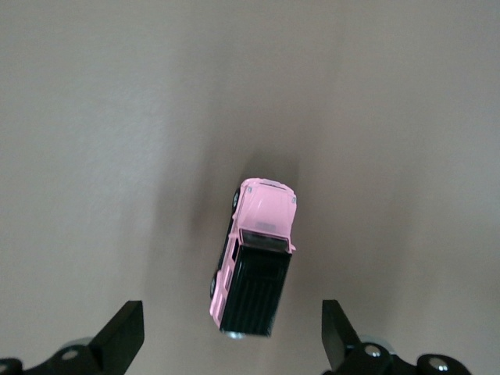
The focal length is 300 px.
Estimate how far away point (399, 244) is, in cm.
31.6
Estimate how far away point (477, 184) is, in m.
0.330
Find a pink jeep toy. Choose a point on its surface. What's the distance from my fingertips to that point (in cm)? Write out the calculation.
Where the fingertips would meet: at (233, 305), depth: about 16.4 cm
Pink jeep toy: at (248, 277), depth: about 23.1 cm
Forward = object depth - fingertip depth = 23.1 - 16.4 = 6.7 cm
Right of the fingertips: about 0.8 cm
Down from the fingertips: about 0.4 cm
Distance = sqrt(forward^2 + right^2 + down^2) = sqrt(6.7^2 + 0.8^2 + 0.4^2) = 6.8 cm
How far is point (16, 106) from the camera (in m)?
0.228
